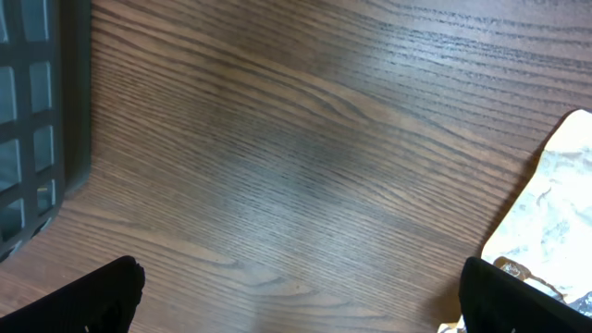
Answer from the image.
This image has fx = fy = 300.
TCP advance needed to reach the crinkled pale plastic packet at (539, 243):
0.081 metres
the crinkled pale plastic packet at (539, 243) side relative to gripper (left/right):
Right
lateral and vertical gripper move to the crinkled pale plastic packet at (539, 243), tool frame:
Right 0.158 metres, down 0.057 metres
